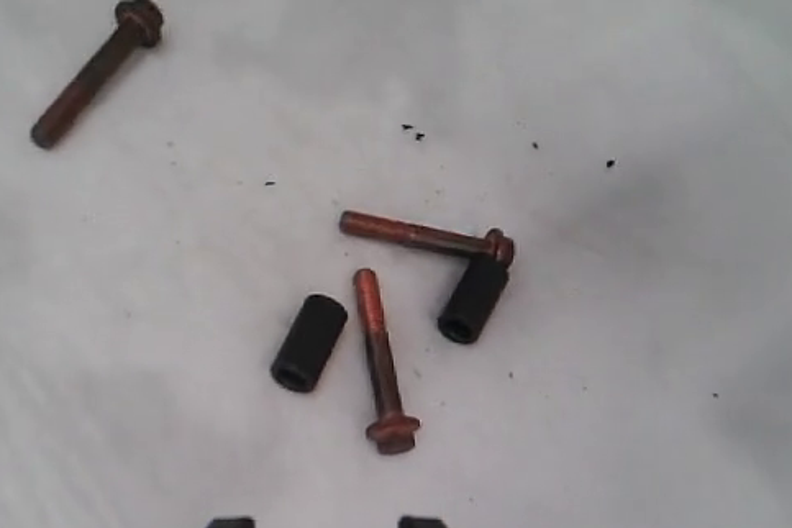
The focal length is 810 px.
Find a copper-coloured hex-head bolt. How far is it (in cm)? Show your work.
Pixel: (359, 225)
Edge pixels: (340, 225), (497, 246)
Span in pixels = √((497 - 340)² + (246 - 225)²) = 158 px
Actual span ≈ 6.6 cm
Depth = focal length × actual span / span in pixels = 810 × 6.6 / 158 = 33.8 cm
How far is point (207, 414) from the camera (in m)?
0.285
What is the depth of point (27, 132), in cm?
30.1
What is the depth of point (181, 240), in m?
0.306
